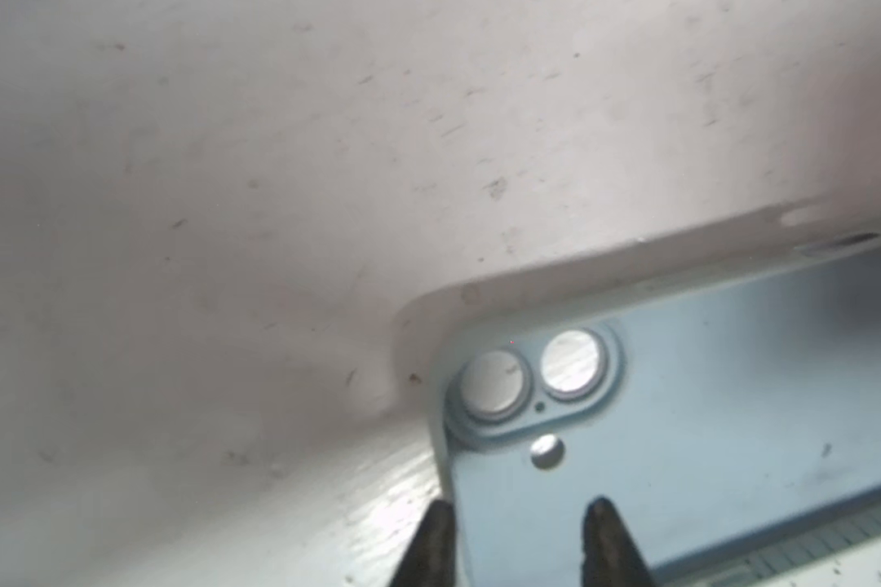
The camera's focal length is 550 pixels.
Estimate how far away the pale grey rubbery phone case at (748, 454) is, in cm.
13.7
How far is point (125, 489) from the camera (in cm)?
10.4
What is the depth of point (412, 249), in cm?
10.9
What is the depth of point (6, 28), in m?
0.088
